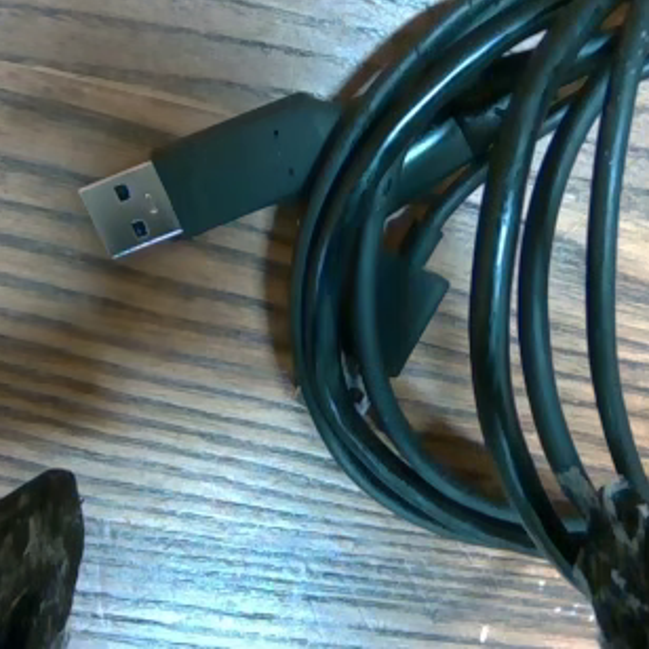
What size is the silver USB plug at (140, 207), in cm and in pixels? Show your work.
True span ≈ 1.3 cm
Edge pixels: (94, 226), (167, 197)
Span in the image = √((167 - 94)² + (226 - 197)²) = 79 px
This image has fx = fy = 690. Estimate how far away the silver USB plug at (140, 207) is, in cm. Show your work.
Depth = focal length × true span / span in the image = 690 × 1.3 / 79 = 11.4 cm
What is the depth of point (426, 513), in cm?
11.8
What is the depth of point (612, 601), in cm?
8.7
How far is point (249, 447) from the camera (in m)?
0.12
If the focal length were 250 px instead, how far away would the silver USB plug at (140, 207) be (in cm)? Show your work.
Depth = focal length × true span / span in the image = 250 × 1.3 / 79 = 4.1 cm
